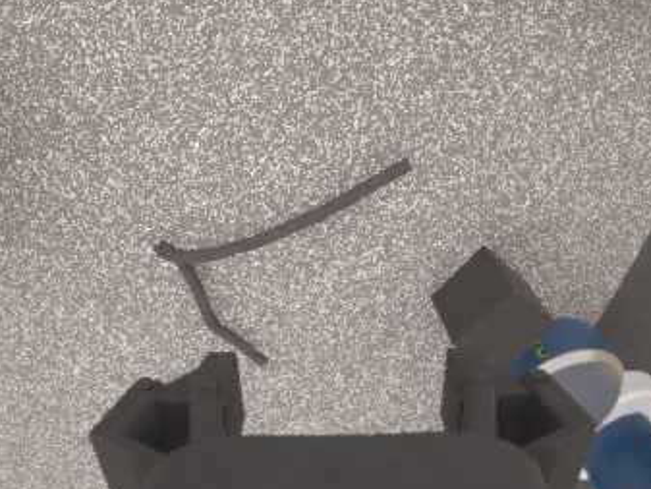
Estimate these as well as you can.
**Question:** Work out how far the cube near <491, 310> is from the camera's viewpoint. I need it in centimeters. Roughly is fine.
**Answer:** approximately 22 cm

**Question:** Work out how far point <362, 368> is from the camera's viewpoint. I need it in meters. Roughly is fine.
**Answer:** approximately 0.27 m

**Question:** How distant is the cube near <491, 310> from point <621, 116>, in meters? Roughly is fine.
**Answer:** approximately 0.11 m

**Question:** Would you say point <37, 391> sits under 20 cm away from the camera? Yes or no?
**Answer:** no

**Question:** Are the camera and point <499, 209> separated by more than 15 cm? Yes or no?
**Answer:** yes

